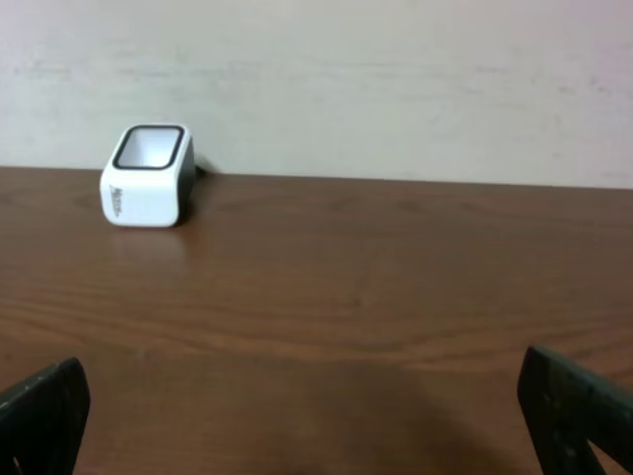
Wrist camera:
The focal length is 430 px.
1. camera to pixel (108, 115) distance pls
about 58.4 cm
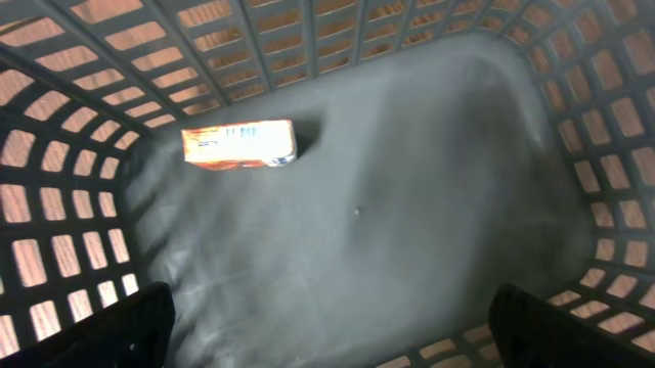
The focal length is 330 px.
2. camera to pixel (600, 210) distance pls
about 26.8 cm
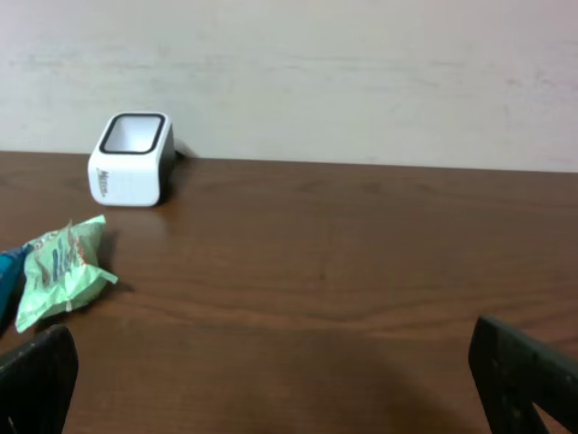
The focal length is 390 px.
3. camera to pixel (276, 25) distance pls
about 51.4 cm
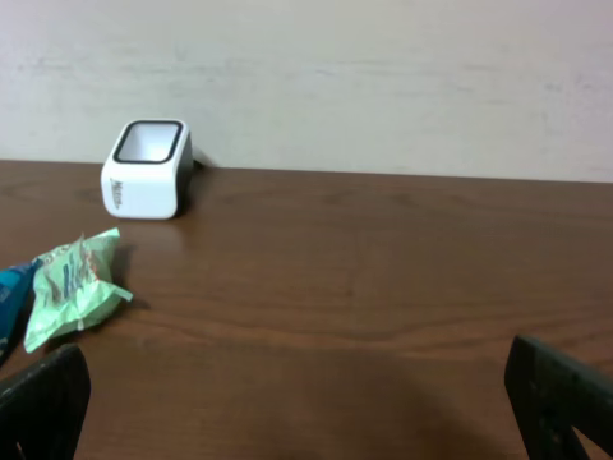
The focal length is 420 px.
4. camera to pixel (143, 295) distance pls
about 37.5 cm
